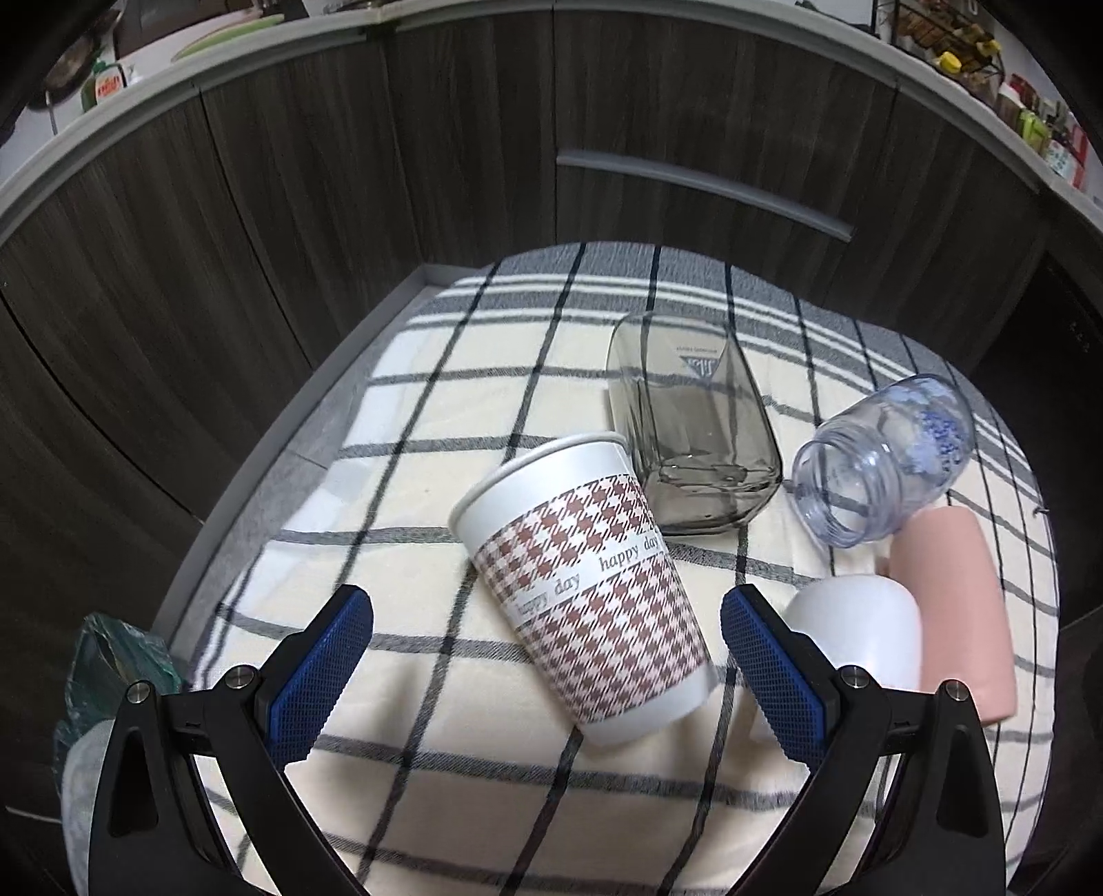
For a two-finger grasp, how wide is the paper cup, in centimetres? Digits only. 5.6
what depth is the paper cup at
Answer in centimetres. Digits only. 11.8
